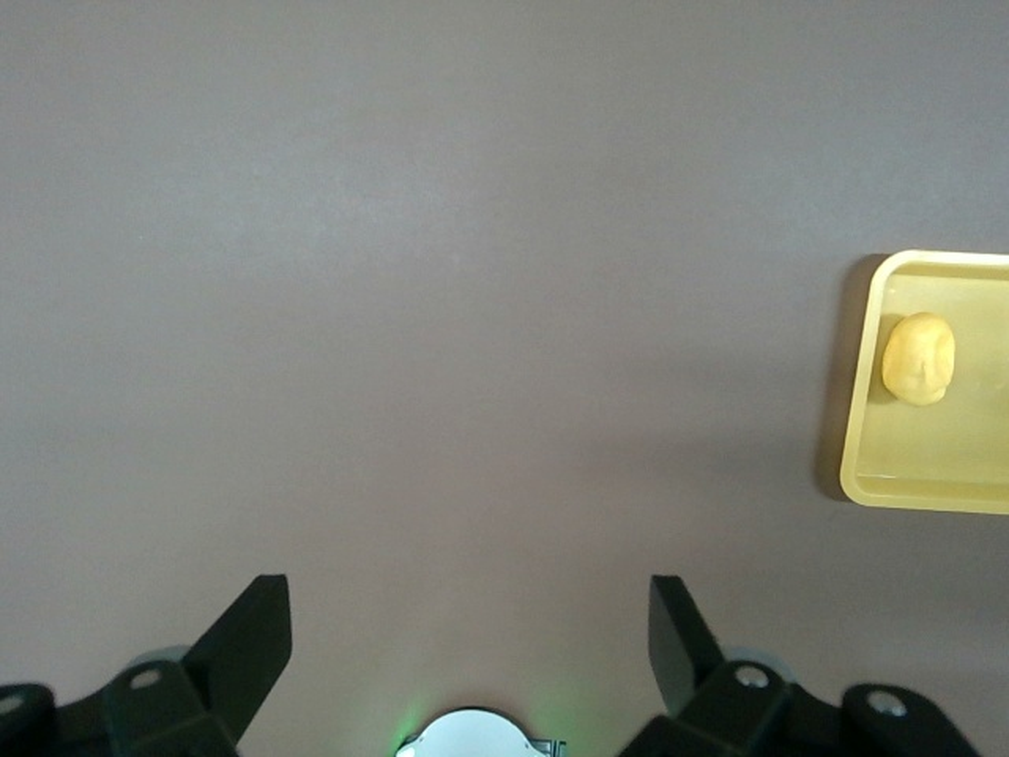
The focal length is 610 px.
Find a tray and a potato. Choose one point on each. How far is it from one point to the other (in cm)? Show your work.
Tray: at (937, 456), depth ≈ 62.7 cm
Potato: at (919, 350), depth ≈ 57.6 cm
Difference across the image ≈ 11.9 cm
Depth difference = 62.7 − 57.6 = 5.1 cm
Distance = √(difference across the image² + depth difference²) = √(11.9² + 5.1²) = 12.9 cm
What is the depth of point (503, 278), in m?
0.619
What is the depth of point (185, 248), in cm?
63.0
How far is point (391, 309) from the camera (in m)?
0.629
